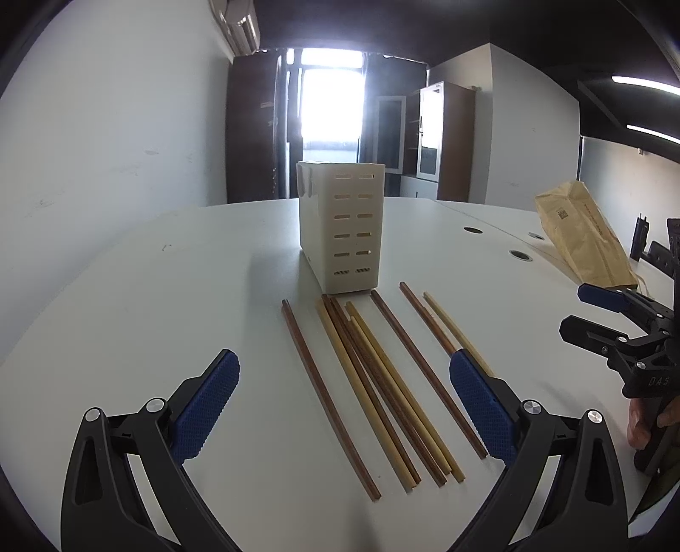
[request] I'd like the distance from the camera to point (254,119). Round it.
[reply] 6 feet.
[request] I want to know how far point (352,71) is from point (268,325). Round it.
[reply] My estimate is 12 feet.
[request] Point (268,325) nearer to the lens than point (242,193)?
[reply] Yes
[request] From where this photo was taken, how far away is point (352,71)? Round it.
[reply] The depth is 8 feet.
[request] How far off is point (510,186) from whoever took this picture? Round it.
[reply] About 7 feet.
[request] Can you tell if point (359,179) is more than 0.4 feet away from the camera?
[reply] Yes
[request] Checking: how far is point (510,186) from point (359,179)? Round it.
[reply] About 8 feet.
